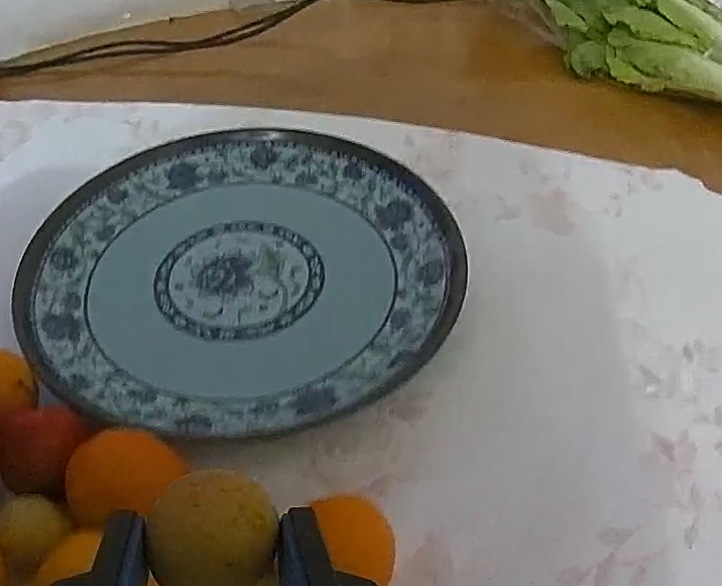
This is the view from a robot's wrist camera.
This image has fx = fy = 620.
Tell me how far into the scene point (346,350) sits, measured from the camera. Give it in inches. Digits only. 8.4
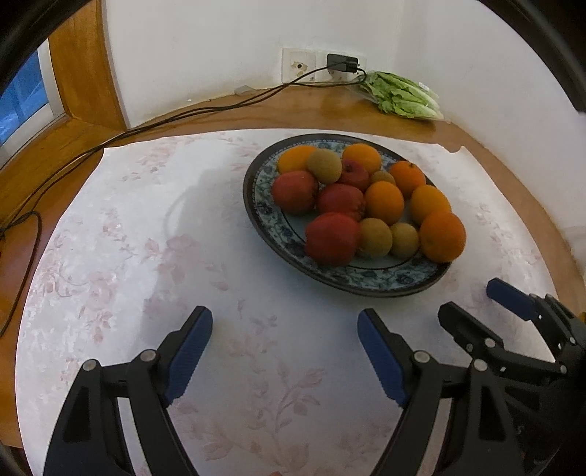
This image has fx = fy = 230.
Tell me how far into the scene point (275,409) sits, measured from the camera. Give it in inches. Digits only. 3.7
